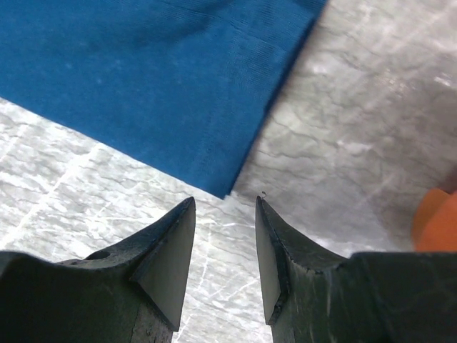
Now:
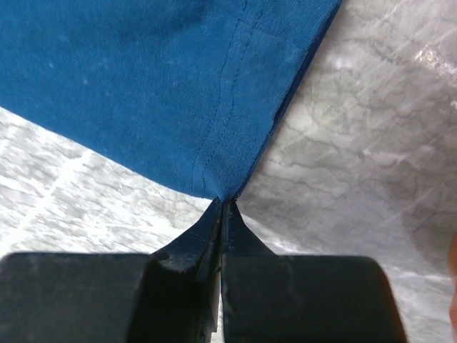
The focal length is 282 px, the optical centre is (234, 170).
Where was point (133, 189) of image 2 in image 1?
[135, 182]
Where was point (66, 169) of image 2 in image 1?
[72, 165]
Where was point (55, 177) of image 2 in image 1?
[61, 173]
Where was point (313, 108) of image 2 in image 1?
[296, 106]
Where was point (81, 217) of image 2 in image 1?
[83, 212]
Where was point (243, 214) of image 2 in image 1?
[236, 202]
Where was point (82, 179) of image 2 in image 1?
[87, 173]
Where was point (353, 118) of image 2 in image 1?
[329, 115]
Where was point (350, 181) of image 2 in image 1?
[327, 168]
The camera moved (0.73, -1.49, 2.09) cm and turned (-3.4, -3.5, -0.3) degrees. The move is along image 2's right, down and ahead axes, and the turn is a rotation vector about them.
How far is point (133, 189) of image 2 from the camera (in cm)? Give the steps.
Same point in image 1: (135, 182)
Lens distortion: small
Without the rotation = (135, 182) rotated by (3.4, 3.5, 0.3) degrees = (154, 165)
Parallax in y = 165 - 189 = -24 px
Pixels from centre = 165 - 170 = -5 px
Depth = (focal length * move down - pixels from centre * move ahead) / parallax = (282 * (-1.49) - (-5) * 2.09) / (-24) = (-420.18 - (-10.45)) / (-24) = -409.73 / (-24) = 17.1 cm
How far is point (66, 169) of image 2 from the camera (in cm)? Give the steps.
Same point in image 1: (72, 165)
Lens distortion: small
Without the rotation = (72, 165) rotated by (3.4, 3.5, 0.3) degrees = (94, 148)
Parallax in x = 94 - 66 = 28 px
Pixels from centre = 94 - 234 = -140 px
Depth = (focal length * move right - pixels from centre * move ahead) / parallax = (282 * 0.73 - (-140) * 2.09) / 28 = (205.86 - (-292.6)) / 28 = 498.46 / 28 = 17.8 cm
